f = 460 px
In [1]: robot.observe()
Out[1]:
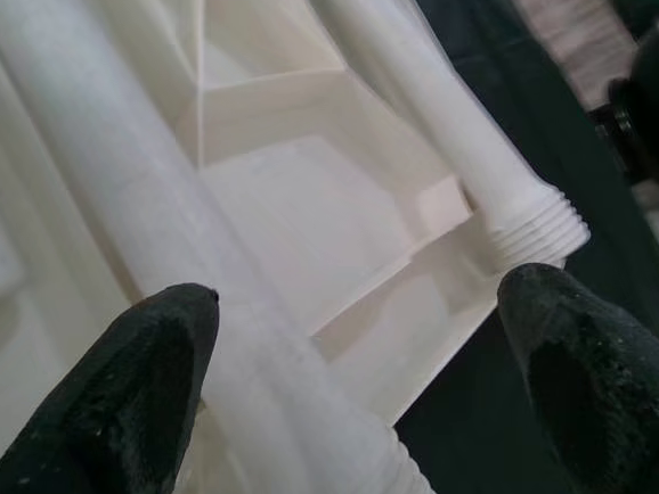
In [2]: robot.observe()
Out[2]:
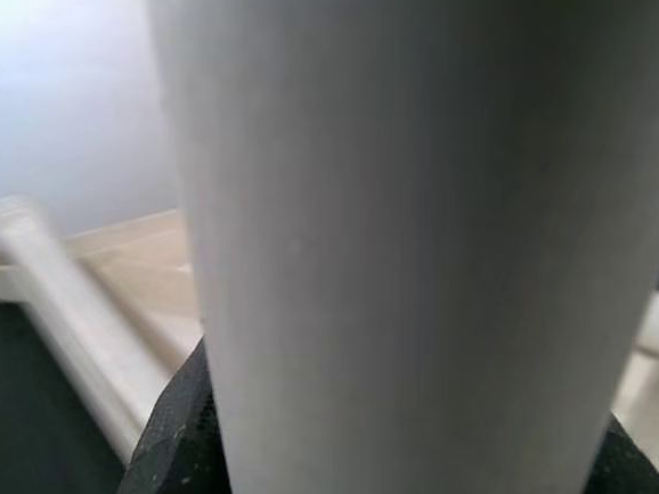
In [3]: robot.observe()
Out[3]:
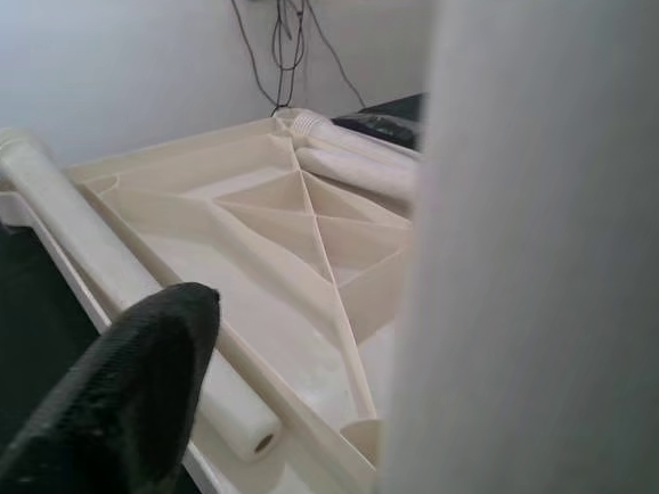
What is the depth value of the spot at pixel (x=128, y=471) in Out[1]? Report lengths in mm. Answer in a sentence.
It's roughly 64 millimeters from the lens.
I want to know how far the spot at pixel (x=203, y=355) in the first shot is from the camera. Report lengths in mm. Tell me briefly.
Around 94 millimeters.
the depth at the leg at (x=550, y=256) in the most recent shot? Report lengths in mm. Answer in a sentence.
The depth is 73 millimeters.
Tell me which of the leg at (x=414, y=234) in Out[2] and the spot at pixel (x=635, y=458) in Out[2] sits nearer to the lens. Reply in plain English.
The leg at (x=414, y=234) in Out[2], by the look of it.
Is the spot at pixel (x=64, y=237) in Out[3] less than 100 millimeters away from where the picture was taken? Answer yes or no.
no
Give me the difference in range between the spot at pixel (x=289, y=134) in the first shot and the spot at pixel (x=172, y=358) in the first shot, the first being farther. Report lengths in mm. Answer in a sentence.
The spot at pixel (x=289, y=134) in the first shot is 177 millimeters farther back.
